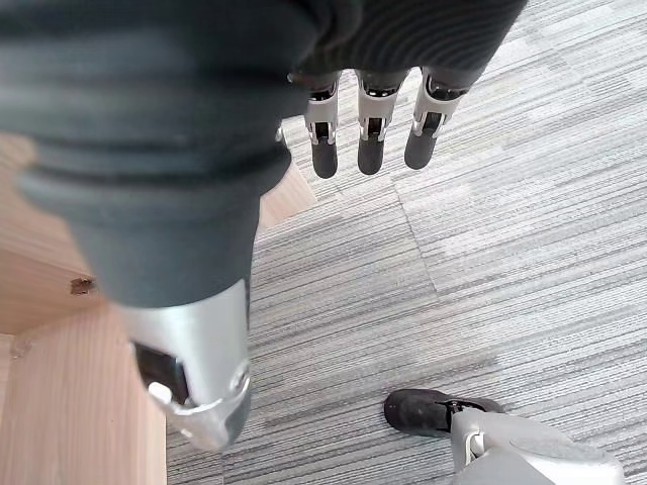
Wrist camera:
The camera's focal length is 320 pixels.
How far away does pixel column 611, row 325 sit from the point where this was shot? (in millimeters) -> 492 millimeters.
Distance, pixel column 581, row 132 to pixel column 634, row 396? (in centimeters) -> 45.9 centimeters.
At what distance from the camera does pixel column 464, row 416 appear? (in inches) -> 13.5 inches.
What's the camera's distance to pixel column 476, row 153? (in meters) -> 0.631 meters.
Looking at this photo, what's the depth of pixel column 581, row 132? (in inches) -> 23.4 inches.
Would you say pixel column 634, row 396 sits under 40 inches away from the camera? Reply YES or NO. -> YES.
